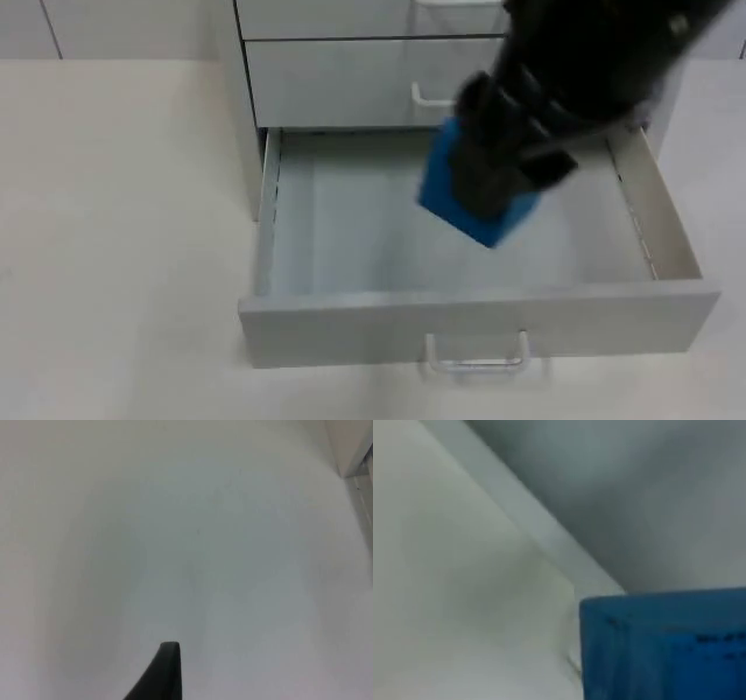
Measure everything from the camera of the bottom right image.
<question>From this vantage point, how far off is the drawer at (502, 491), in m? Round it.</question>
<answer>Roughly 0.32 m.</answer>
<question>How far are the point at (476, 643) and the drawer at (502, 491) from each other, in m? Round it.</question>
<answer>Roughly 0.07 m.</answer>
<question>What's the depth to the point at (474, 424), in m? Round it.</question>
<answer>Roughly 0.32 m.</answer>
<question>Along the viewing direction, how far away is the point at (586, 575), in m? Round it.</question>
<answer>Roughly 0.32 m.</answer>
